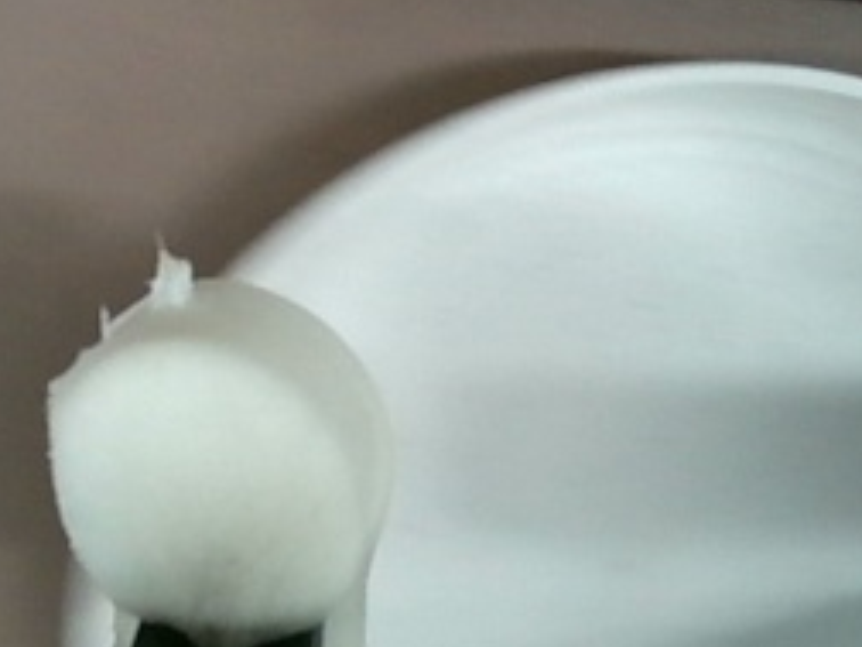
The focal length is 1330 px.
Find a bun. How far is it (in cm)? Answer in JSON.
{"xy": [220, 457], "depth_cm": 13.4}
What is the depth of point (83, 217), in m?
0.224
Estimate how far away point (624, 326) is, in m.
0.202
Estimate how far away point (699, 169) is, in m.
0.196
